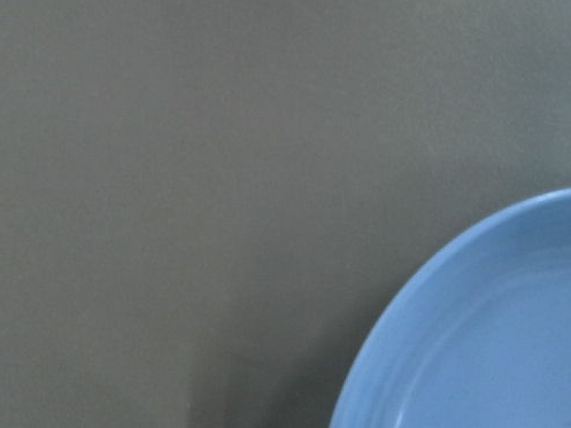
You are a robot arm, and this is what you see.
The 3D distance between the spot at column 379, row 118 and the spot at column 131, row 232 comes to 3.6 inches.
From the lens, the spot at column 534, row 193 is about 7.7 inches away.
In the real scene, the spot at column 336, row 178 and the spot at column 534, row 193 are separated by 2.9 inches, point to point.
